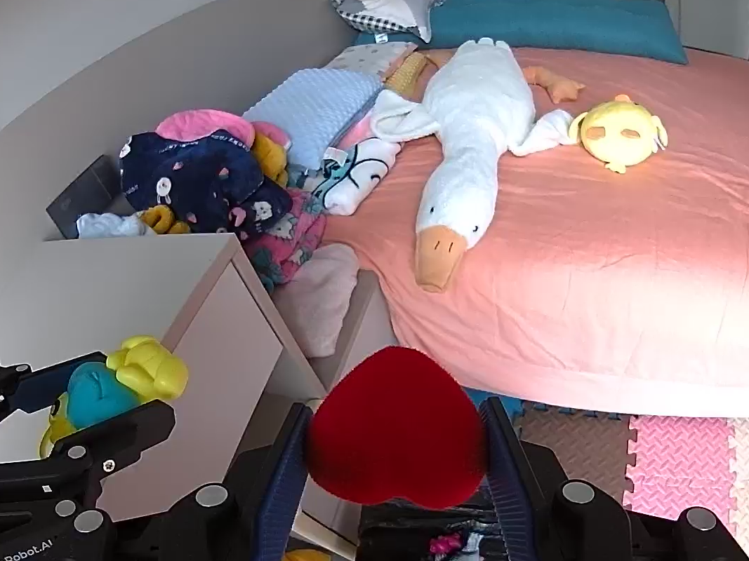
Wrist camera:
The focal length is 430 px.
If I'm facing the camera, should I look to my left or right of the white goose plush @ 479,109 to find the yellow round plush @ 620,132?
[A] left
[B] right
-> A
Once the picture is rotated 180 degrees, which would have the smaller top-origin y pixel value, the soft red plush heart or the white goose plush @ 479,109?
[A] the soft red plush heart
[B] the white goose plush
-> A
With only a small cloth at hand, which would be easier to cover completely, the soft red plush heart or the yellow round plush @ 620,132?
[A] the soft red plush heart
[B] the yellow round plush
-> A
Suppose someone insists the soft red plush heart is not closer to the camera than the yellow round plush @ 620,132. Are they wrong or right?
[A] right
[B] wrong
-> B
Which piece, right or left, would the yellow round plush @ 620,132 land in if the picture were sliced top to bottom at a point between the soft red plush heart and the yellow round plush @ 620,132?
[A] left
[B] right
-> B
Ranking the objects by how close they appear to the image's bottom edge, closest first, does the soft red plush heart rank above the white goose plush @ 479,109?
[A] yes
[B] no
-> A
